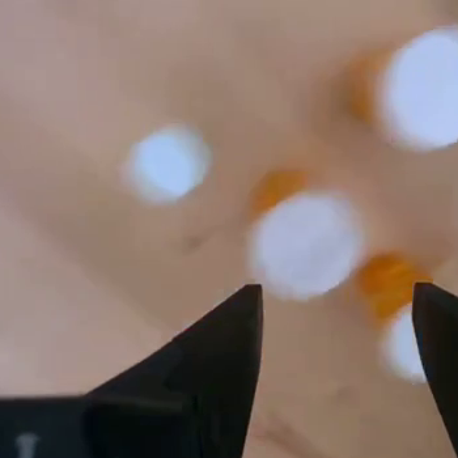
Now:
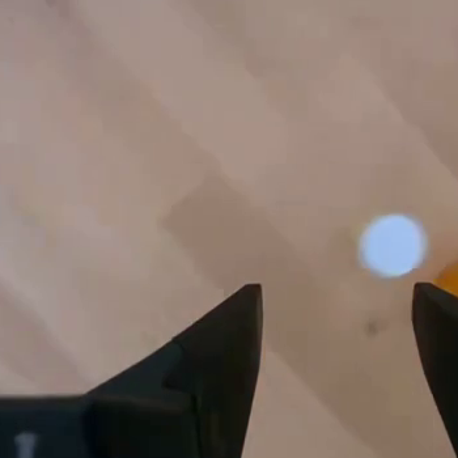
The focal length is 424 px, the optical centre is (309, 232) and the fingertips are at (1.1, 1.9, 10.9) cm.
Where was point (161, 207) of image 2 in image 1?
out of view
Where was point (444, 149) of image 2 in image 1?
[250, 57]
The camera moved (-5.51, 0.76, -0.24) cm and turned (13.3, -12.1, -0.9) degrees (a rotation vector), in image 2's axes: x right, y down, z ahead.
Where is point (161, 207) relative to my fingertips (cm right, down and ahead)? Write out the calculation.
Same point in image 1: out of view, so can't triangulate
Estimated depth ≈ 24.2 cm
Right of the camera = (x - centre x) · depth / focal length = (161 - 309) · 24.2 / 424 = -8.4 cm
Down from the camera = (y - centre y) · depth / focal length = (207 - 232) · 24.2 / 424 = -1.4 cm
Offset = (right, down, depth) - fingertips = (-8.4, -1.4, 24.2) - (1.1, 1.9, 10.9) = (-9.5, -3.3, 13.3) cm
Is that point where the fingertips would close? no
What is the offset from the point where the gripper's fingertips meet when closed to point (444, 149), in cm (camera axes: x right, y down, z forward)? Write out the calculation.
Same point in image 1: (250, 57)
Lens distortion: small
Without the rotation = (250, 57) rotated by (-13.3, 12.1, 0.9) degrees = (343, 165)
Disparity in x = 343 - 444 = -101 px
Pixels from centre = 343 - 309 = 34 px
Depth = (focal length · move right - pixels from centre · move ahead) / disparity = (424 · (-5.51) - 34 · (-0.24)) / (-101) = (-2336.24 - (-8.16)) / (-101) = -2328.08 / (-101) = 23.1 cm
Right of the camera = (x - centre x) · depth / focal length = (444 - 309) · 23.1 / 424 = 7.4 cm
Down from the camera = (y - centre y) · depth / focal length = (149 - 232) · 23.1 / 424 = -4.5 cm
Offset = (right, down, depth) - fingertips = (7.4, -4.5, 23.1) - (1.1, 1.9, 10.9) = (6.3, -6.4, 12.2) cm
Is that point where the fingertips would close? no
